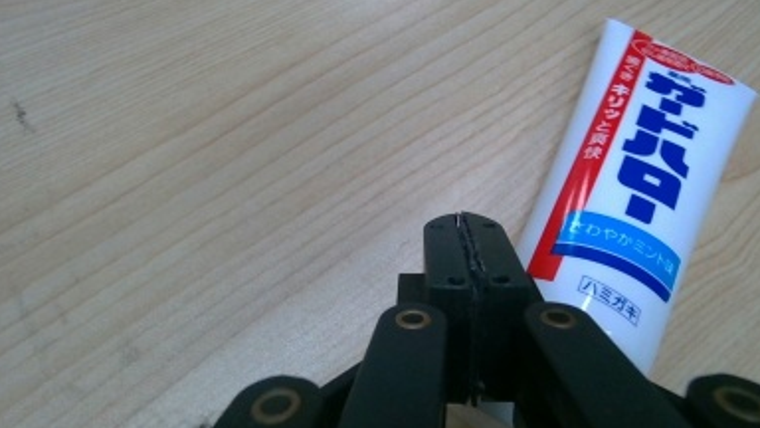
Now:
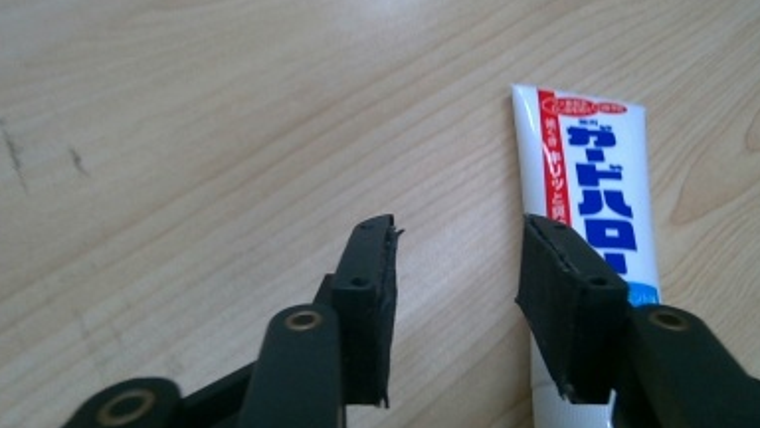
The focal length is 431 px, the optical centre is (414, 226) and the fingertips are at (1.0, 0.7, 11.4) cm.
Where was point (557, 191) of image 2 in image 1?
[607, 119]
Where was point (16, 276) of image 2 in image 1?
out of view
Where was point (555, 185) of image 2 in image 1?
[607, 113]
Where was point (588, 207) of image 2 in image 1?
[636, 146]
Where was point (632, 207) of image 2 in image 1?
[690, 168]
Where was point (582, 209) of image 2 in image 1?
[628, 145]
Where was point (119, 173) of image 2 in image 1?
[71, 129]
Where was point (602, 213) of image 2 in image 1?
[650, 158]
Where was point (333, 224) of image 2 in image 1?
[320, 184]
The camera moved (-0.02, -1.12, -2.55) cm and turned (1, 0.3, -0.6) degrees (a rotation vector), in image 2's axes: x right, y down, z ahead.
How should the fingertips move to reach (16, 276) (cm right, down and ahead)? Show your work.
In image 1: out of view, so can't triangulate
Depth by eye: about 15.9 cm
Right of the camera = (x - centre x) * depth / focal length = (16 - 414) * 15.9 / 431 = -14.7 cm
Down from the camera = (y - centre y) * depth / focal length = (276 - 226) * 15.9 / 431 = 1.8 cm
Offset = (right, down, depth) - fingertips = (-14.7, 1.8, 15.9) - (1.0, 0.7, 11.4) = (-15.7, 1.1, 4.5) cm
Would closing now pinch that exact spot? no
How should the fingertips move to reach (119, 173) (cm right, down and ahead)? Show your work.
In image 1: (71, 129)
Lens distortion: small
Corrected for the turn = (71, 129) rotated by (-1, -0.3, 0.6) degrees = (70, 133)
Shift in x = 70 - 119 = -49 px
Pixels from centre = 70 - 414 = -344 px
Depth = (focal length * move right - pixels from centre * move ahead) / shift = (431 * (-0.02) - (-344) * (-2.55)) / (-49) = (-8.62 - 877.2) / (-49) = -885.82 / (-49) = 18.1 cm
Right of the camera = (x - centre x) * depth / focal length = (119 - 414) * 18.1 / 431 = -12.4 cm
Down from the camera = (y - centre y) * depth / focal length = (173 - 226) * 18.1 / 431 = -2.2 cm
Offset = (right, down, depth) - fingertips = (-12.4, -2.2, 18.1) - (1.0, 0.7, 11.4) = (-13.4, -2.9, 6.7) cm
Would closing now pinch that exact spot? no
